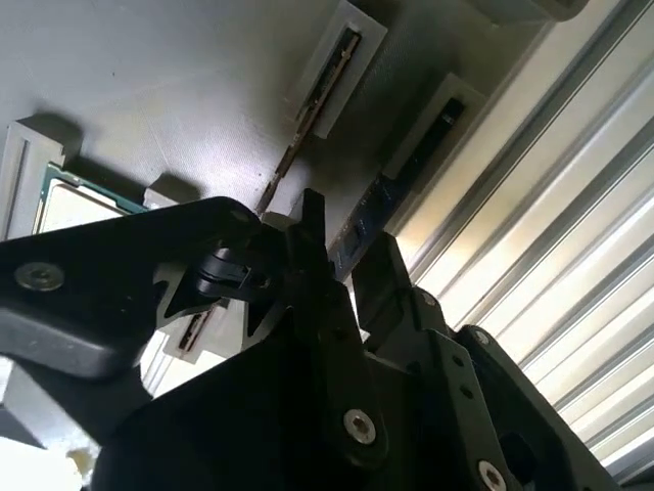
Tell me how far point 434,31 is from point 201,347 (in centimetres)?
14.8

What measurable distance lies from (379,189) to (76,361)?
104 millimetres

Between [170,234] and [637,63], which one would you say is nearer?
[170,234]

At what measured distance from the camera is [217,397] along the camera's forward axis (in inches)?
2.63

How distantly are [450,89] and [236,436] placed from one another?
0.343 feet

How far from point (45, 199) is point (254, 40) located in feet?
0.31

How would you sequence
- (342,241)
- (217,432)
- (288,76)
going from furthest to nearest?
(342,241) → (288,76) → (217,432)

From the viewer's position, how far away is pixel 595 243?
0.17m

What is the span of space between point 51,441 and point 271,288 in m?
0.06

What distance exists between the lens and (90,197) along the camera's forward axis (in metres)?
0.14

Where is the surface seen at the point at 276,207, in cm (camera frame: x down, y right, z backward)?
(-1.4, -1.9, -15.6)

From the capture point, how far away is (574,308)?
18.7cm

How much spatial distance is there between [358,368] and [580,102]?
0.13 m

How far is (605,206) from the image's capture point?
163 mm

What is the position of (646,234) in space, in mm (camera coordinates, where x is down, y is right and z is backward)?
(-4, 135, -169)

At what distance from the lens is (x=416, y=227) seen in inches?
6.63

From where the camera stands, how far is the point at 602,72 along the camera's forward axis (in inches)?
5.49

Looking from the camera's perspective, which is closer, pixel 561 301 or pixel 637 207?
pixel 637 207

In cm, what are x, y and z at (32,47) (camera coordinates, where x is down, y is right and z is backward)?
(-6.5, -9.6, -13.1)

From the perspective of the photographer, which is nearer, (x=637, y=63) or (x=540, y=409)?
(x=540, y=409)

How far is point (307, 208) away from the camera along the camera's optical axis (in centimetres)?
12.8

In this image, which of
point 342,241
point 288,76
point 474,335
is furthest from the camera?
point 342,241

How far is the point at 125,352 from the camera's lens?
0.212 ft
